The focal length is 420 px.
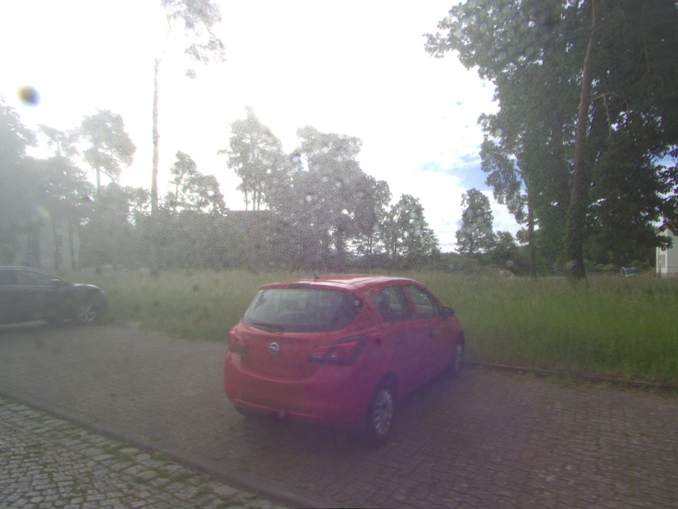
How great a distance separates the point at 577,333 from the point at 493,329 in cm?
133

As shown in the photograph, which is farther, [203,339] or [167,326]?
[167,326]

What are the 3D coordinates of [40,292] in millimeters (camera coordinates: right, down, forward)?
(-7477, 931, 10510)

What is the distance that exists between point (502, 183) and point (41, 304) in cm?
4469

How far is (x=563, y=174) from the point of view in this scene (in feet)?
88.1

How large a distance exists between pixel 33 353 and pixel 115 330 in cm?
271

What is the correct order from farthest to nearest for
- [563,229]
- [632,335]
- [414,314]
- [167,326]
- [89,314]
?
1. [563,229]
2. [89,314]
3. [167,326]
4. [632,335]
5. [414,314]

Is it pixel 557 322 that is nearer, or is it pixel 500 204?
pixel 557 322

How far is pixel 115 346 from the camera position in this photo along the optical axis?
325 inches

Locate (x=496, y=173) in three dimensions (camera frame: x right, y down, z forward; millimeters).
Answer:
(17344, -8500, 45620)

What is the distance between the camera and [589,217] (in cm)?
2303

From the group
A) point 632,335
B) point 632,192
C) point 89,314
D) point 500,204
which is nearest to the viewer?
point 632,335

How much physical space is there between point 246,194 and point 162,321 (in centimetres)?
4677

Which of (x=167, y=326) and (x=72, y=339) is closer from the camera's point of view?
(x=72, y=339)

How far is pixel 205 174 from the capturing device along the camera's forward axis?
77.9m

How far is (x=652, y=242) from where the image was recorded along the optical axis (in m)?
21.8

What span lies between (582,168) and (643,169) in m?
2.88

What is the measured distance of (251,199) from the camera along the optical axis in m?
56.6

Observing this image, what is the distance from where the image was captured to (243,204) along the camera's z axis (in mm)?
56228

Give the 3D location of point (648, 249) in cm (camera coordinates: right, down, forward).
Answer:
(1637, -26, 2181)

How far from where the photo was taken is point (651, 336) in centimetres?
610

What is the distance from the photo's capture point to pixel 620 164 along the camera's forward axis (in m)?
17.1

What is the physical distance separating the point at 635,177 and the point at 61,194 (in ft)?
267
